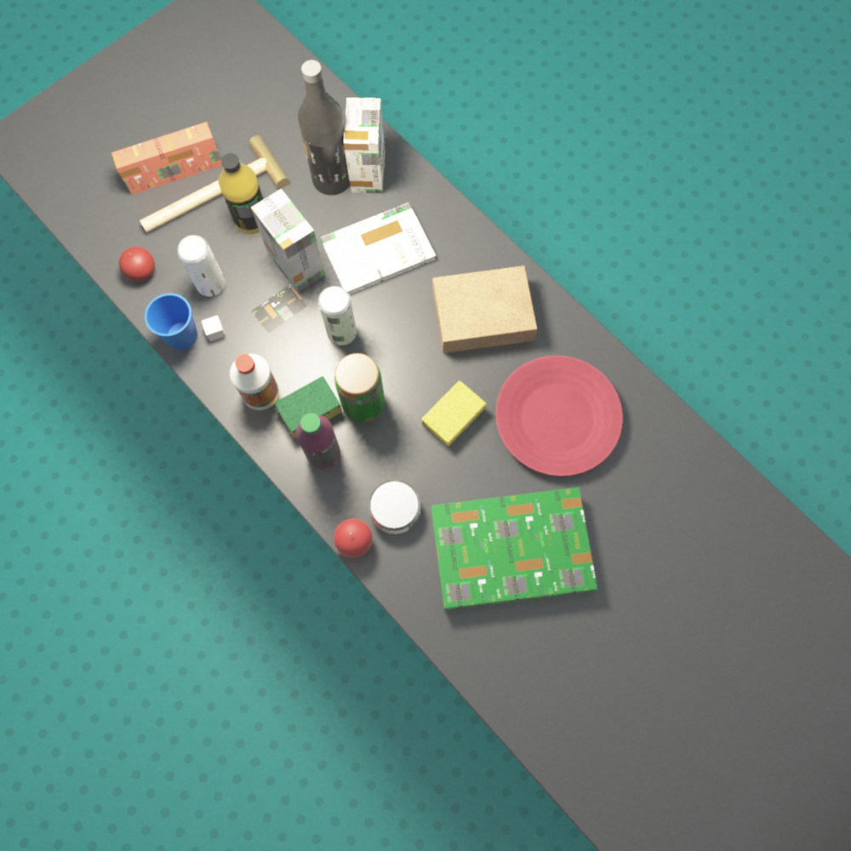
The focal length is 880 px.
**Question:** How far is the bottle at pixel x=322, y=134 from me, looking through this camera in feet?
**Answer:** ~4.8 feet.

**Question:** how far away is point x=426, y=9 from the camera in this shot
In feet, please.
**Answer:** ~8.3 feet.

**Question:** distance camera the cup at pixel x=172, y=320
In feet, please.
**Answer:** ~5.1 feet.

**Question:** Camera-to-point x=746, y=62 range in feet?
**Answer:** ~8.1 feet.

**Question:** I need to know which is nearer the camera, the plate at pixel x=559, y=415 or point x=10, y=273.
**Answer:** The plate at pixel x=559, y=415.

